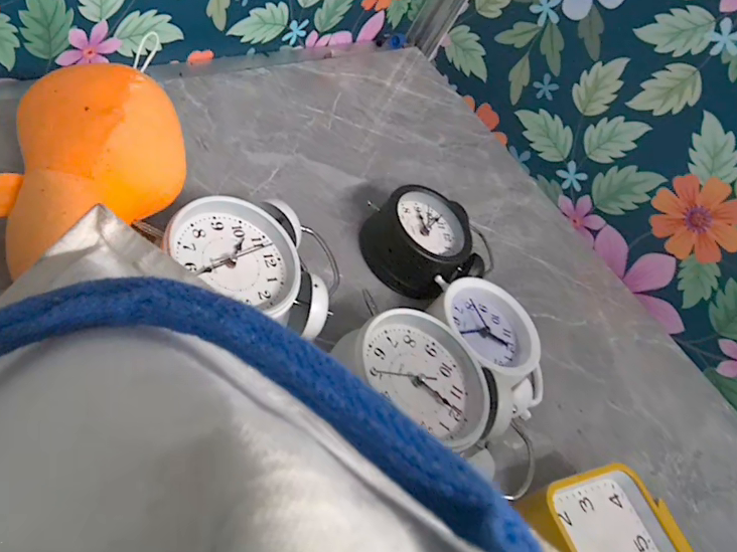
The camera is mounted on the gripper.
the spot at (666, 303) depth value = 30.9 inches
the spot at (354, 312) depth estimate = 22.3 inches
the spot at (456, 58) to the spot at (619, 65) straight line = 7.7 inches
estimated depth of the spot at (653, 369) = 27.6 inches
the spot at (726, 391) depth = 30.4 inches
